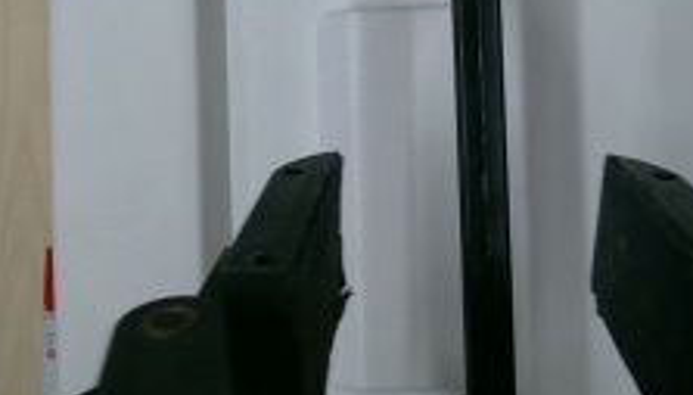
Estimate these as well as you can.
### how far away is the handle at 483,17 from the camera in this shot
8.6cm

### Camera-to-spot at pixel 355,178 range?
13.3cm

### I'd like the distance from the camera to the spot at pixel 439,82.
13.0cm

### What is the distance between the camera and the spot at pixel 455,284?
13.5cm

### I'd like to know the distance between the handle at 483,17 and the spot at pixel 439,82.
4.4cm

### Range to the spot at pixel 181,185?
15.0cm

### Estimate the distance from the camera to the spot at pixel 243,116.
14.4cm

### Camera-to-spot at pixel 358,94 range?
13.2cm

